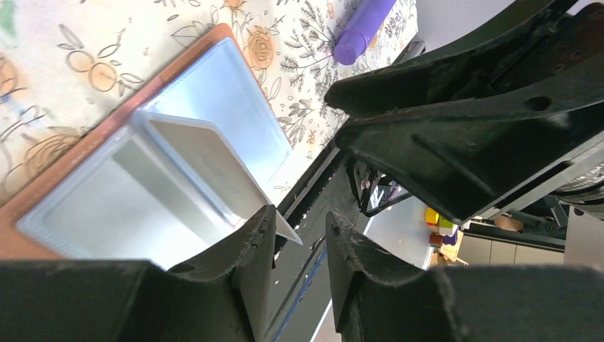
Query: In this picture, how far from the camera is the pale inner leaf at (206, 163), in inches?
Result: 6 in.
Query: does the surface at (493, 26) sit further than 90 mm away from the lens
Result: Yes.
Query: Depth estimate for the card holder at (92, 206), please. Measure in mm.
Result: 137 mm.
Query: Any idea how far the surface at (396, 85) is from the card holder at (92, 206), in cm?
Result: 16 cm.
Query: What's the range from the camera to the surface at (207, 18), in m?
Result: 0.18 m.
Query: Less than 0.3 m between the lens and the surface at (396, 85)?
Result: Yes.
